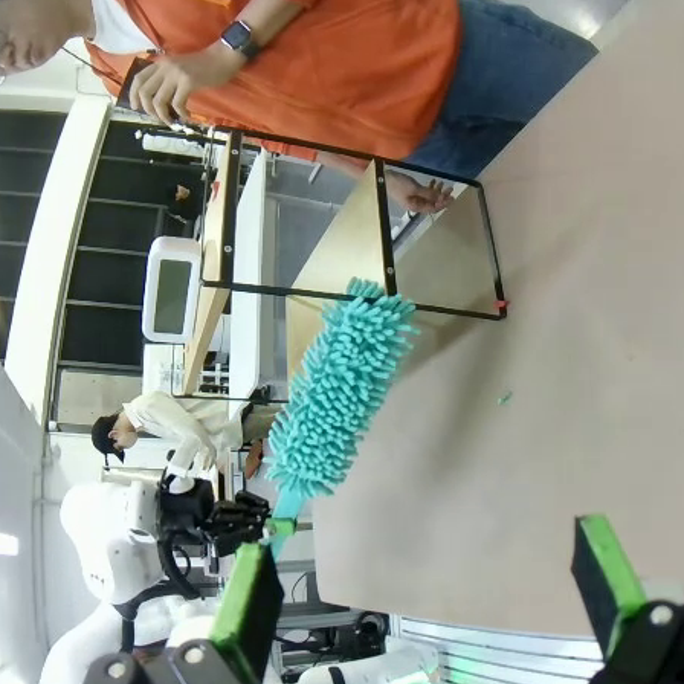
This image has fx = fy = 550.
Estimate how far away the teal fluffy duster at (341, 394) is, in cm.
63.2
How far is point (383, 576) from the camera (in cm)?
91.0
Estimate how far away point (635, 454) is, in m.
0.469
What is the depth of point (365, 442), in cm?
101.6
